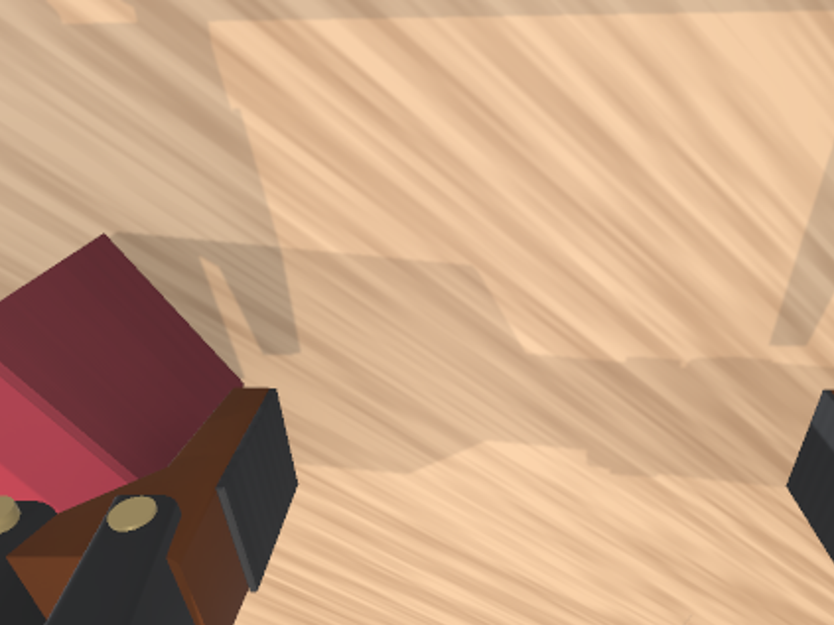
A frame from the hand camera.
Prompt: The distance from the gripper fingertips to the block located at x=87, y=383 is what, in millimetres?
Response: 64

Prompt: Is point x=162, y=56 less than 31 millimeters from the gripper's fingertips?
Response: No.

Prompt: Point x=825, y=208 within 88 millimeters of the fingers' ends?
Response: Yes.

